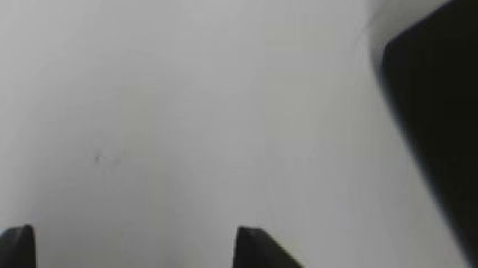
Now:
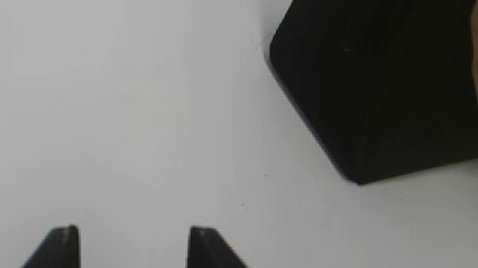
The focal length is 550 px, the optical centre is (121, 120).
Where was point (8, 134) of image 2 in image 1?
out of view
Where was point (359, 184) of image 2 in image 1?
out of view
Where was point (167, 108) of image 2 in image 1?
[186, 176]
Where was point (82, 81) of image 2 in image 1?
[39, 114]
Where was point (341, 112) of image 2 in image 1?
out of view
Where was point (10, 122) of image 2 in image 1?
out of view
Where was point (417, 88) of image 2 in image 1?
out of view
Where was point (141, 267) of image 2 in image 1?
out of view
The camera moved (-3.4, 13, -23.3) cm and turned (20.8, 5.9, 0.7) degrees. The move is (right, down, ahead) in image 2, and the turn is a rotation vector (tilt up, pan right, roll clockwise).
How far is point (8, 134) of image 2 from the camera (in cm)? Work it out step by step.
Match in image 1: out of view, so can't triangulate
Estimated depth: about 44.6 cm
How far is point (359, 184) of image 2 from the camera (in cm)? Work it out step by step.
Match in image 1: out of view, so can't triangulate
Estimated depth: about 42.8 cm
